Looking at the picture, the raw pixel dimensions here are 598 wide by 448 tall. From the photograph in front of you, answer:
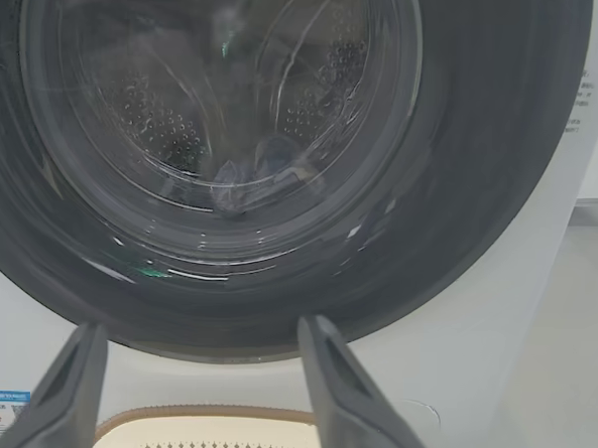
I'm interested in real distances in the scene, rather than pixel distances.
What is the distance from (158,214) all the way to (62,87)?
0.140 m

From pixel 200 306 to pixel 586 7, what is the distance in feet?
1.116

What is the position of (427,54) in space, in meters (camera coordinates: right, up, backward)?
(0.088, 0.119, -0.387)

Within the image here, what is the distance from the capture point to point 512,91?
0.369m

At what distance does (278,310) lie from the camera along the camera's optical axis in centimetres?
44.6

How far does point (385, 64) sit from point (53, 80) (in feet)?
0.875

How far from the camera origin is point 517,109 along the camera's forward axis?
0.371 m

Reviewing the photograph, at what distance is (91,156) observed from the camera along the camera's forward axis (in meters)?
0.430

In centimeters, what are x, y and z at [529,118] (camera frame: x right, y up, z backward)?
(15.0, 6.9, -36.9)

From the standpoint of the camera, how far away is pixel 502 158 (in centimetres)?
38.6

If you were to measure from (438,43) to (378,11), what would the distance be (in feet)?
0.173

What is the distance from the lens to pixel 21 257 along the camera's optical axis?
0.393 meters

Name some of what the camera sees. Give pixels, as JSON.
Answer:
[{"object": "dimpled drum", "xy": [150, 111]}]

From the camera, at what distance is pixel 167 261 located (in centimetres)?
43.6

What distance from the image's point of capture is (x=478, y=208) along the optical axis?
0.402m
